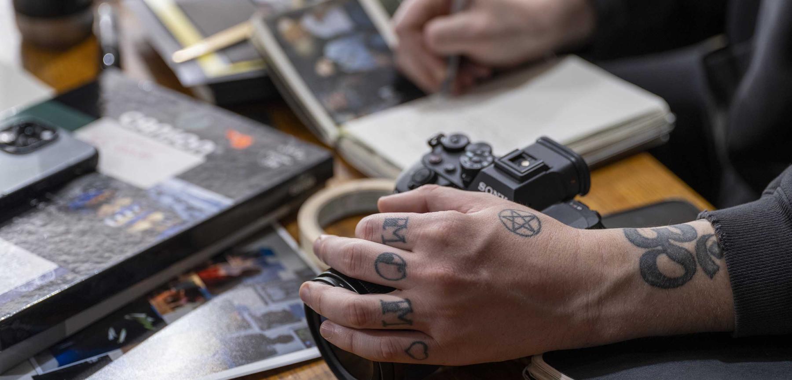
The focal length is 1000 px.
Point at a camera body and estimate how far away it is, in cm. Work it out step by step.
Position in the image: (510, 176)
Edges: (404, 171), (588, 190)
Size in the image = sqrt((588 - 404)^2 + (190 - 171)^2) = 185 px
True size ≈ 9.5 cm
Depth = focal length * true size / size in the image = 1000 * 9.5 / 185 = 51.4 cm
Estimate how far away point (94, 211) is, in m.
0.572
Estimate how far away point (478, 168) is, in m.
0.525
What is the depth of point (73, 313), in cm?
51.5
